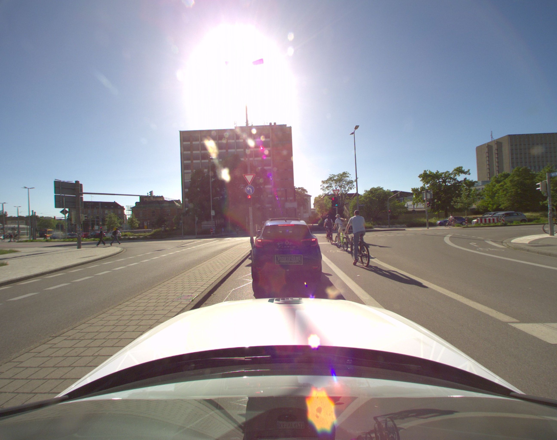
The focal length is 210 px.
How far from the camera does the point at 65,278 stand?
666cm

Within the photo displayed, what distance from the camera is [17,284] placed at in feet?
20.5

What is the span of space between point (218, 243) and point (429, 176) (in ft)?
157

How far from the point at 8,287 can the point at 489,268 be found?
13973mm

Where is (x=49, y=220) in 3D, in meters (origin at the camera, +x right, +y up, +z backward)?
(-62.35, -0.34, -55.92)

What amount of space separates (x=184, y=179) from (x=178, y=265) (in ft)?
266

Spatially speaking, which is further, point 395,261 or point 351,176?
point 351,176

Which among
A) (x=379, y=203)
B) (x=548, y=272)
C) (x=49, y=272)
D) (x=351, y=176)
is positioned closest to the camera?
(x=548, y=272)

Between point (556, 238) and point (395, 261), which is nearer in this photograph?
point (395, 261)

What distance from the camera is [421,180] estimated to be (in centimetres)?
4708

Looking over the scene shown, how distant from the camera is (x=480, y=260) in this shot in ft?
23.8

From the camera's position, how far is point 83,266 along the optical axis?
8821 millimetres

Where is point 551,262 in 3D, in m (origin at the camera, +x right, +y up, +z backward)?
(8.65, -1.38, -6.71)

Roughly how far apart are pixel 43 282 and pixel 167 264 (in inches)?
130

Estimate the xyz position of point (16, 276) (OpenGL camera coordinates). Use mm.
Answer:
(-9131, -1945, -7167)

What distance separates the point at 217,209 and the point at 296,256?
46.4 metres

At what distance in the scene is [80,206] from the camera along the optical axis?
19685 millimetres

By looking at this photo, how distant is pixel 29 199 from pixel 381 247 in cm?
8911

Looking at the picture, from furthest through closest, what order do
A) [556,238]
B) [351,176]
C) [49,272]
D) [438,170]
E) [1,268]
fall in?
[351,176]
[438,170]
[556,238]
[1,268]
[49,272]

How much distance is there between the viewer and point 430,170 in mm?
50194

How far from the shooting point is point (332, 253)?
9.36m

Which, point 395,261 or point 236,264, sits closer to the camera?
point 236,264

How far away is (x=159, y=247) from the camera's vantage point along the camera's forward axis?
52.0 feet
